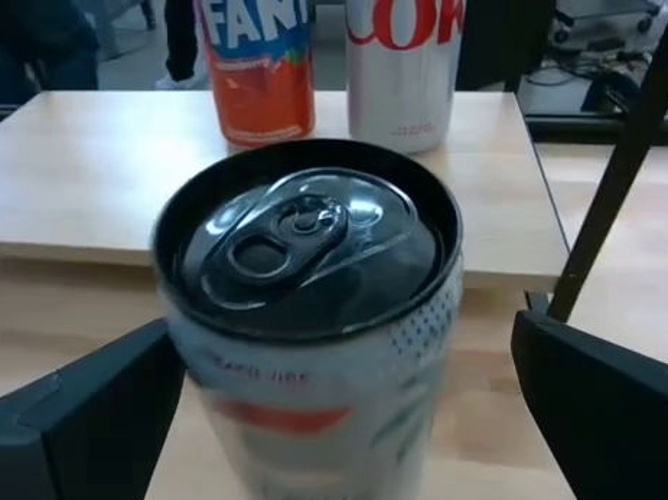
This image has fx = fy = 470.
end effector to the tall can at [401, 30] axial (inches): 7
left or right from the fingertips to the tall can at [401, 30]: right
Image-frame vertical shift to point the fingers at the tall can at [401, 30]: up
